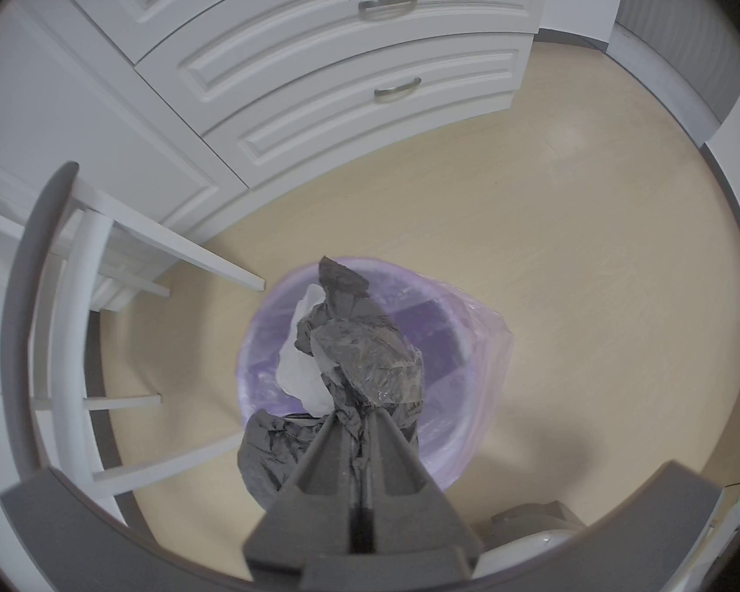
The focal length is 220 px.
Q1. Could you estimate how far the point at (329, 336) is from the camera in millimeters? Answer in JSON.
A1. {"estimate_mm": 101}

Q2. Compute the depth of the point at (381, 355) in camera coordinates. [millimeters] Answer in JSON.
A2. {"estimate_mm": 99}

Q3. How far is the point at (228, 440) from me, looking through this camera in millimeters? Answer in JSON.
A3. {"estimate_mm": 335}

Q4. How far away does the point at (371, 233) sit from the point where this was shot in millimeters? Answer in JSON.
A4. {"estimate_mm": 485}

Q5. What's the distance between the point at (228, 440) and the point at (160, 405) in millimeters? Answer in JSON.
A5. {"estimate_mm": 393}

